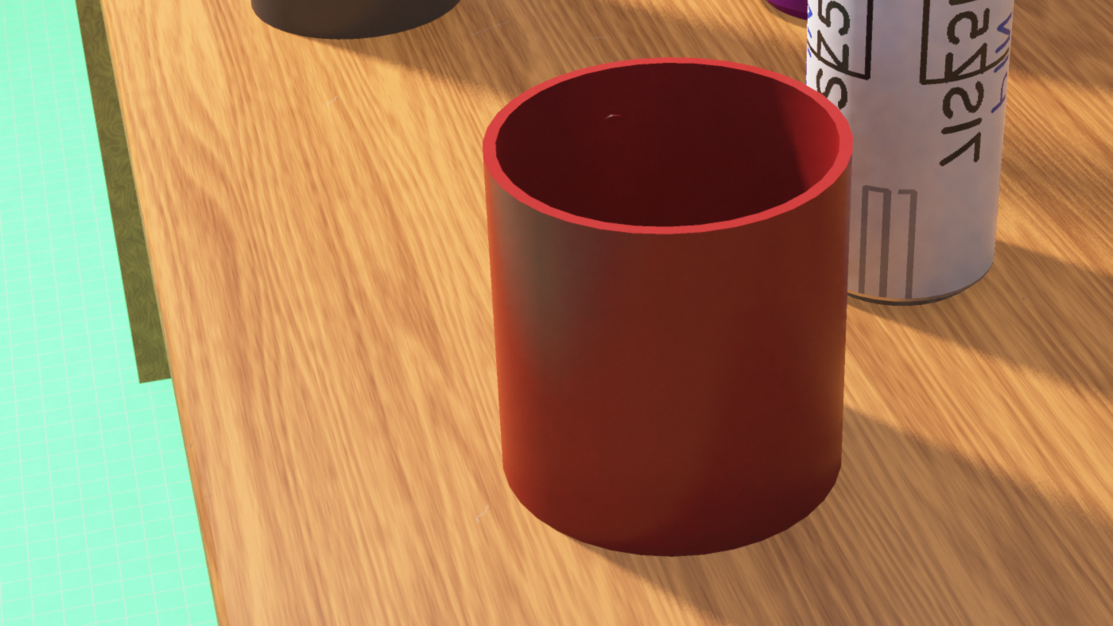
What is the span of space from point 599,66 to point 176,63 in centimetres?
25.2

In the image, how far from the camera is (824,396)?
0.527m

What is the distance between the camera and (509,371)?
53.1 centimetres

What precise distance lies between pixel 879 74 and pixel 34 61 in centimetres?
179.2

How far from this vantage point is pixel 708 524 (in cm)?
52.5

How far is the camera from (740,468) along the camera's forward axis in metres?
0.519

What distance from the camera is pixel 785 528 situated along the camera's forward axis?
1.758ft

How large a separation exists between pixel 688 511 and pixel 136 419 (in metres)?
1.250

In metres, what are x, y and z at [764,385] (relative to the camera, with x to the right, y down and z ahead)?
(0.047, 0.016, 0.509)

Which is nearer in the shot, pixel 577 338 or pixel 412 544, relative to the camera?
pixel 577 338

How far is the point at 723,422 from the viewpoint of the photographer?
510mm

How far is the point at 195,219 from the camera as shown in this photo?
67.2cm

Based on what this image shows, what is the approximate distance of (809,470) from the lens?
0.534m

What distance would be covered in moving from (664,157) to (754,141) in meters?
0.024

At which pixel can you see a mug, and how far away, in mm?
(672, 326), 495 mm

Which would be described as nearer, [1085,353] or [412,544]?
[412,544]

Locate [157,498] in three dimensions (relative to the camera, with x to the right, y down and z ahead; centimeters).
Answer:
(-28.9, 13.4, 163.7)

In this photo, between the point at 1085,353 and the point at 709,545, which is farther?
the point at 1085,353
